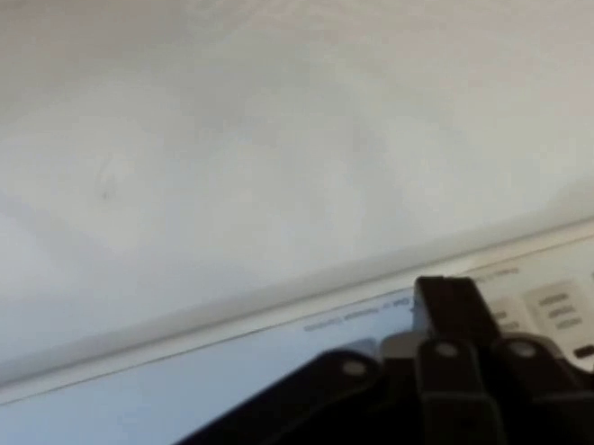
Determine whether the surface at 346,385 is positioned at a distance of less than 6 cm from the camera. no
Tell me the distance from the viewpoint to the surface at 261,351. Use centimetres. 18.4 cm
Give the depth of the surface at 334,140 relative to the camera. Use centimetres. 26.6 cm
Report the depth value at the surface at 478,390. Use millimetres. 107 mm
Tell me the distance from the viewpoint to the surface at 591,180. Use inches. 8.8 in
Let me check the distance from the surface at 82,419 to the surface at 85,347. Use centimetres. 2.9 cm
